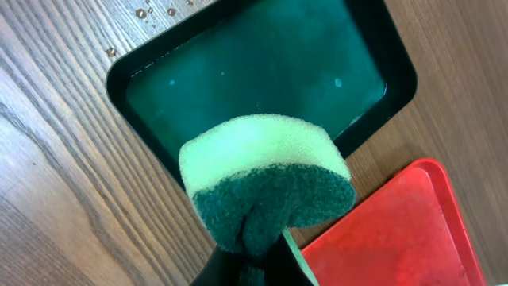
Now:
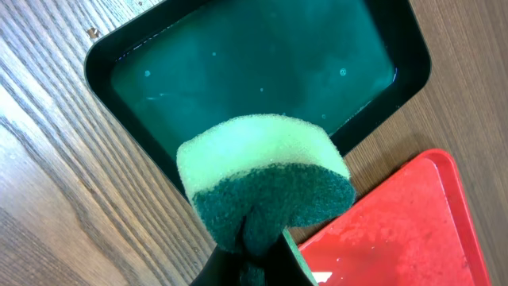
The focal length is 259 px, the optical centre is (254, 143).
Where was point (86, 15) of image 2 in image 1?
[105, 36]
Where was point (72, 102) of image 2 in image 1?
[90, 114]
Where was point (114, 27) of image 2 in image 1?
[130, 47]
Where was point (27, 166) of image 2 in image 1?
[46, 173]
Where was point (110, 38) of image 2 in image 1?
[130, 55]
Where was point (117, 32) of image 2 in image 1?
[136, 51]
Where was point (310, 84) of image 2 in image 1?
[307, 98]
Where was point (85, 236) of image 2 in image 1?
[96, 240]
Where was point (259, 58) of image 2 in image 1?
[260, 74]
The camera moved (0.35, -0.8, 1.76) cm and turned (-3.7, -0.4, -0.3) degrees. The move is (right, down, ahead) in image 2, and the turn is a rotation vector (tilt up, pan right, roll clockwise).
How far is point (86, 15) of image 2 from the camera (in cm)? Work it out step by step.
In image 1: (105, 36)
Lens distortion: small
With the camera's turn undone = (105, 36) rotated by (3.7, 0.4, 0.3) degrees = (104, 16)
Shift in x = 104 − 86 = 18 px
Pixels from centre = 104 − 254 = -150 px
Depth = (focal length × move right − pixels from centre × move ahead) ÷ shift = (259 × 0.35 − (-150) × 1.76) ÷ 18 = (90.65 − (-264)) ÷ 18 = 354.65 ÷ 18 = 19.7 cm
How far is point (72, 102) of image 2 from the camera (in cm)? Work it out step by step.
In image 1: (90, 114)
Lens distortion: small
With the camera's turn undone = (90, 114) rotated by (3.7, 0.4, 0.3) degrees = (91, 96)
Shift in x = 91 − 72 = 19 px
Pixels from centre = 91 − 254 = -163 px
Depth = (focal length × move right − pixels from centre × move ahead) ÷ shift = (259 × 0.35 − (-163) × 1.76) ÷ 19 = (90.65 − (-286.88)) ÷ 19 = 377.53 ÷ 19 = 19.9 cm
